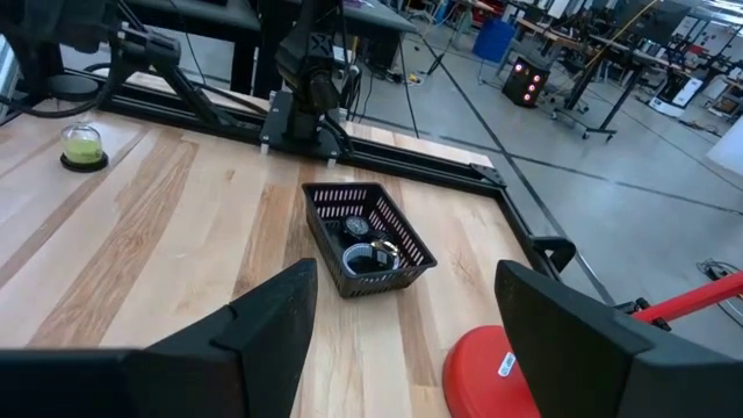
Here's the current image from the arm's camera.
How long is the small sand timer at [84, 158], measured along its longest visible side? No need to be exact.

about 60 mm

